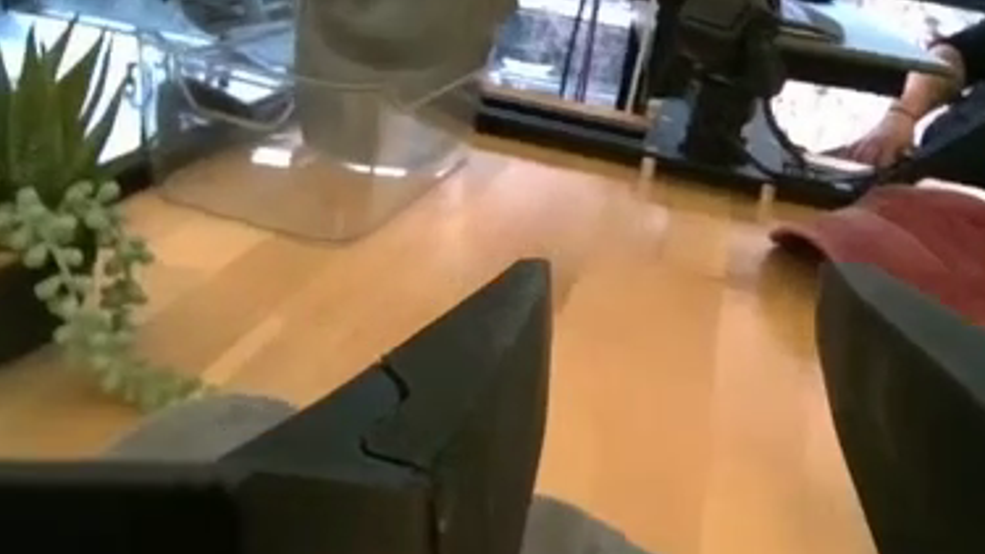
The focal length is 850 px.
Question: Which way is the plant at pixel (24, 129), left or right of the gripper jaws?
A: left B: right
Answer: A

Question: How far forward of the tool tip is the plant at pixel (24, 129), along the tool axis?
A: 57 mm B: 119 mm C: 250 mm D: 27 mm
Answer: C

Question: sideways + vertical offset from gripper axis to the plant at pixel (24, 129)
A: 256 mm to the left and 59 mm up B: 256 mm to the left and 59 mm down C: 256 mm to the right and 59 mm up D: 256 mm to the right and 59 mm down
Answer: B

